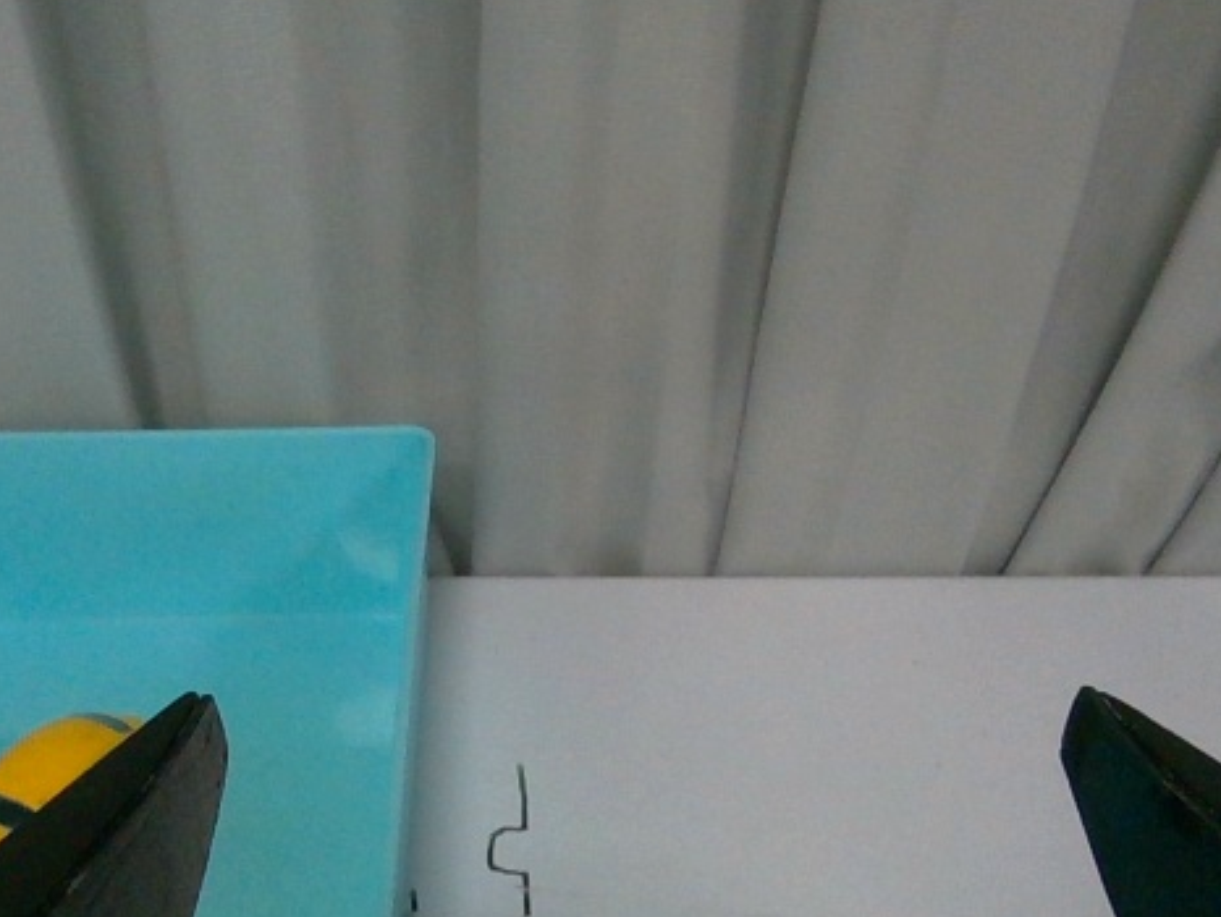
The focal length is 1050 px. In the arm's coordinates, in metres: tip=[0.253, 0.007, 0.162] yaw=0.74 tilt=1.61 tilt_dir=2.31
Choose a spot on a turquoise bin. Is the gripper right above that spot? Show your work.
Turquoise bin: pixel (313, 627)
Spot straight below the gripper: below the picture
Error right in the picture ≈ -0.107 m
Error up in the picture ≈ 0.331 m
Picture right, in the arm's axes = (cos(yaw), sin(yaw)) = (cos(0.74), sin(0.74)) = (0.738, 0.674)
Picture up, in the arm's axes = (-sin(yaw), cos(yaw)) = (-0.674, 0.738)
Move = error right × picture right + error up × picture up = -0.107 × (0.738, 0.674) + 0.331 × (-0.674, 0.738) = (-0.302, 0.172) m
Goal = tip + move = (0.253, 0.007) + (-0.302, 0.172) = (-0.049, 0.179) m
Distance to move = √((-0.302)² + 0.172²) = 0.348 m
Lined up (within 0.02 m)? 0.348 ≥ 0.02, so no
